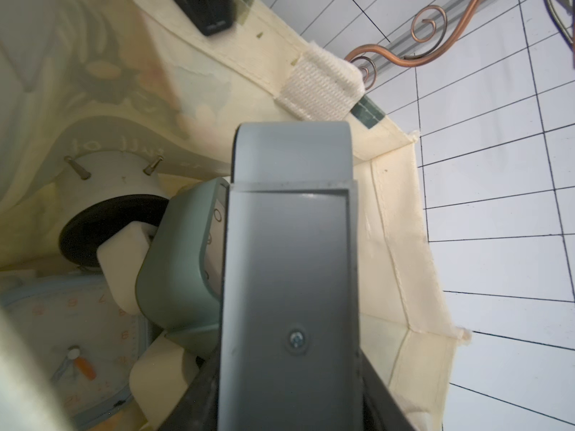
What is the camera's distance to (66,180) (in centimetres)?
15.8

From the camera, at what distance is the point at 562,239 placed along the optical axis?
31.8 centimetres

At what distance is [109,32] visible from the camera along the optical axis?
0.355ft

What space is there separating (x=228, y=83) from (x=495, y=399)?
0.50 metres

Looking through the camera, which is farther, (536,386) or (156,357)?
(536,386)

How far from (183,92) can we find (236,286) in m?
0.12

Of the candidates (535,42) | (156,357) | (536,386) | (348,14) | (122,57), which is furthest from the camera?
(348,14)

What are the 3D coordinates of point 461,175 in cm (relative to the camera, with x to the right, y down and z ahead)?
(30.2, -6.4, 41.8)

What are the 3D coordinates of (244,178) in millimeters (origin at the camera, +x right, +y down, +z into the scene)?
(-14, -11, 81)

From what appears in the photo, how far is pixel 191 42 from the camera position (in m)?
0.12

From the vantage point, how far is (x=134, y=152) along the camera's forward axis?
0.18m

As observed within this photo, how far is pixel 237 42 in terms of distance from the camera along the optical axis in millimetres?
119

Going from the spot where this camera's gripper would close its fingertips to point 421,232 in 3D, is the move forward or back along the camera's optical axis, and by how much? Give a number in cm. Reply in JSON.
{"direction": "forward", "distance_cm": 5.8}

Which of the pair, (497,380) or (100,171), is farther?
(497,380)

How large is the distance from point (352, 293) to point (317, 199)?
29mm

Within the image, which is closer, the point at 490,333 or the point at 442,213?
the point at 490,333

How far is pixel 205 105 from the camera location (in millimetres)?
150

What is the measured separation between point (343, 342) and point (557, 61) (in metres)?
0.53

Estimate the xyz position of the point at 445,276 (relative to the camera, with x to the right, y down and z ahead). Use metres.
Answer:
(0.268, 0.096, 0.410)

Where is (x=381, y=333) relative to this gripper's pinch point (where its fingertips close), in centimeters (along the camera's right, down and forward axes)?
(6.9, 3.1, 8.3)

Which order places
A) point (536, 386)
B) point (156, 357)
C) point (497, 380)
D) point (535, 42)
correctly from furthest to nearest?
point (535, 42)
point (497, 380)
point (536, 386)
point (156, 357)

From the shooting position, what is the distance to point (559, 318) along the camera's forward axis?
1.011ft

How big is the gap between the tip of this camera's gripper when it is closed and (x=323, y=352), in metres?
0.03

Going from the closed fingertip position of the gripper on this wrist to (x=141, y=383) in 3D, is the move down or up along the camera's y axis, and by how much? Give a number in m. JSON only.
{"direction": "down", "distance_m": 0.052}

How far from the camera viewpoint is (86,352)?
159 millimetres

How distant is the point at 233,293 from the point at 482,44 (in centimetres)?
59.1

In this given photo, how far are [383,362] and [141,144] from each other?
0.22 m
